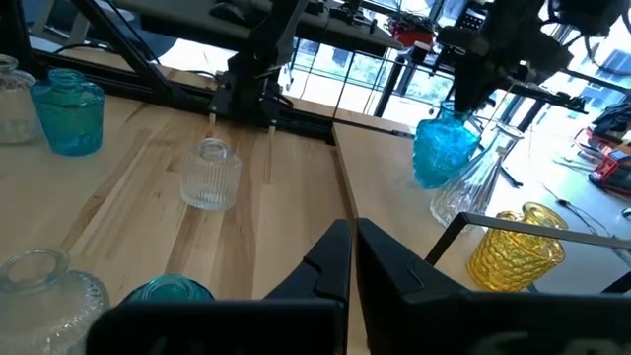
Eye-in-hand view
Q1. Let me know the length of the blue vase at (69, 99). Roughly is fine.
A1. 4 inches

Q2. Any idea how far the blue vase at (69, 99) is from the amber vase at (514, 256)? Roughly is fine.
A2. 21 inches

